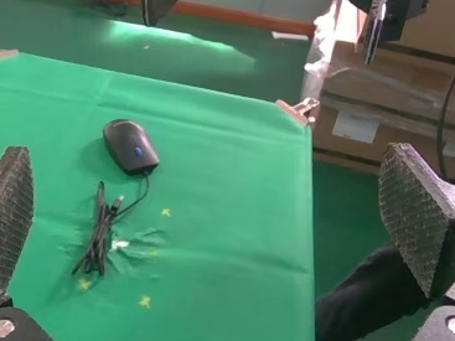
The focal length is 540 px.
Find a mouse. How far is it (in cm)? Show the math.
Position in the image: (130, 145)
Endpoints: (111, 155), (149, 136)
Span in the image = √((149 − 111)² + (155 − 136)²) = 42 px
Actual span ≈ 6.0 cm
Distance from the camera = focal length × actual span ÷ span in the image = 540 × 6.0 ÷ 42 = 77.1 cm
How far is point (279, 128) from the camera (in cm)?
84.8
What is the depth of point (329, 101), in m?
1.816
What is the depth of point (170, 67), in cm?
248.3
